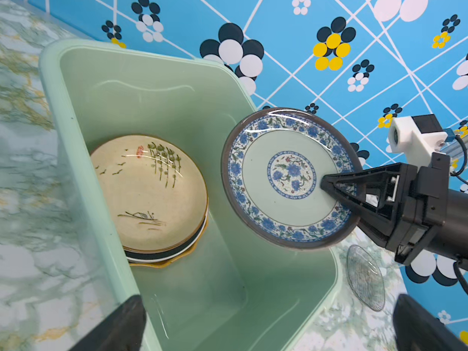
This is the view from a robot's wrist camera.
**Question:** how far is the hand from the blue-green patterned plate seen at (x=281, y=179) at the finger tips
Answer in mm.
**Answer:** 182 millimeters

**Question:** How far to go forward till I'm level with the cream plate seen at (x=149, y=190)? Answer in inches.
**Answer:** 10.7 inches

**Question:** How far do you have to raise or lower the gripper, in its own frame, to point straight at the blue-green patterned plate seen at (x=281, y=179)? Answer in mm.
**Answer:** 48 millimeters down

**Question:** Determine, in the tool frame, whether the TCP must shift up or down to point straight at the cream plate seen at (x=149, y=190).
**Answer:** down

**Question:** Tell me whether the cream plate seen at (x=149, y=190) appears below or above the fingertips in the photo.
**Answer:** above

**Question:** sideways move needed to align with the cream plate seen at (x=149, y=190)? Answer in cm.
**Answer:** 17.8 centimeters to the left

